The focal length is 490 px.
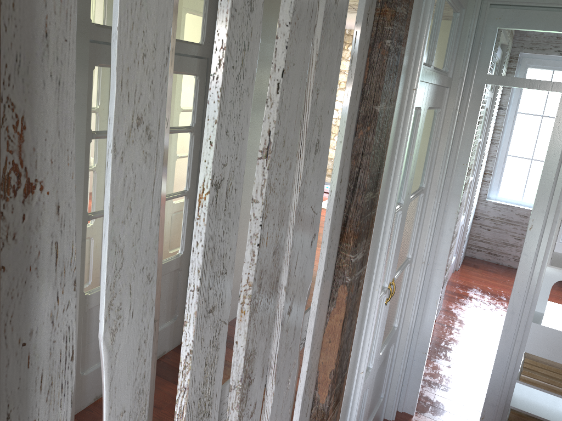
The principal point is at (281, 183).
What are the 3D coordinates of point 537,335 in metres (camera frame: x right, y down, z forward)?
(1.45, 0.87, 2.76)

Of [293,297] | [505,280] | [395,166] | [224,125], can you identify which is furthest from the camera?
[505,280]

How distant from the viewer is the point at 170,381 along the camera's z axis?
3.18m

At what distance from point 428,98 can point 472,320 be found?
125 inches

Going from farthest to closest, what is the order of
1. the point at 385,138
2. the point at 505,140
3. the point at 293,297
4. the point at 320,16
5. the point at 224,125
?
the point at 505,140, the point at 385,138, the point at 293,297, the point at 320,16, the point at 224,125

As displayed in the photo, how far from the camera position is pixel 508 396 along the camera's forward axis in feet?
9.40

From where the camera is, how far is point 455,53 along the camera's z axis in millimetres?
2566

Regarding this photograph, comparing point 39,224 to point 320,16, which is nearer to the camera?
point 39,224

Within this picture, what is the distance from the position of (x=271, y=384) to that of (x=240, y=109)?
2.47ft

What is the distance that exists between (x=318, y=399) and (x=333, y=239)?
1.90 ft

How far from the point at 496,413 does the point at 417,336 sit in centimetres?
61

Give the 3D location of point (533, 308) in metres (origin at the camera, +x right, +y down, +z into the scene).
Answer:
(1.42, 0.71, 2.74)

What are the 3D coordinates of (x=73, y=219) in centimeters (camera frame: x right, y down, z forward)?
(-23, 4, 53)

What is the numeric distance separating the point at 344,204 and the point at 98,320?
2.00 metres

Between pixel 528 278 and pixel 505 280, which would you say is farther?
pixel 505 280

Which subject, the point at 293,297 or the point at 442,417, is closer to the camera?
the point at 293,297

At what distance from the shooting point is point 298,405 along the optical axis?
1.46 meters

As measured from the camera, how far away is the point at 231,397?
3.39ft

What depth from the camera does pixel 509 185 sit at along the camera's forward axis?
248 inches

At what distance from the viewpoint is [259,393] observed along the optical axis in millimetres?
1135

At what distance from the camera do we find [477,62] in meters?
2.69

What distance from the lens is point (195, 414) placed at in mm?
884

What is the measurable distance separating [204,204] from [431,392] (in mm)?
3244
